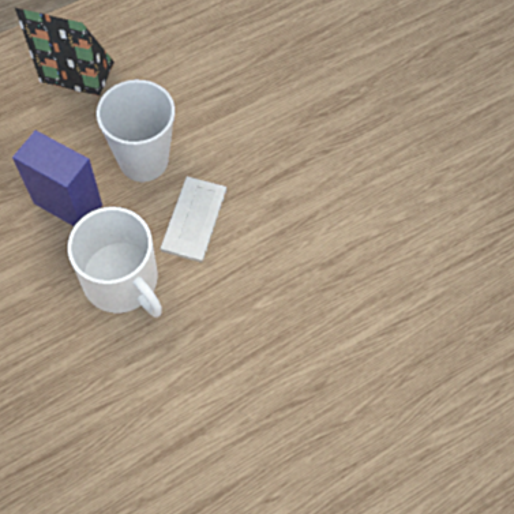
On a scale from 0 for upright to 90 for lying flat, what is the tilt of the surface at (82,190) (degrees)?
about 0°
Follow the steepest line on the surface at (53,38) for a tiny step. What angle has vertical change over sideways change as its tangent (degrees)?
about 90°
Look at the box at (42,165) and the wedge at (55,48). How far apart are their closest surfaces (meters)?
about 0.133 metres
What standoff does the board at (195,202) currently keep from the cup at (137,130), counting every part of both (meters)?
about 0.029 metres
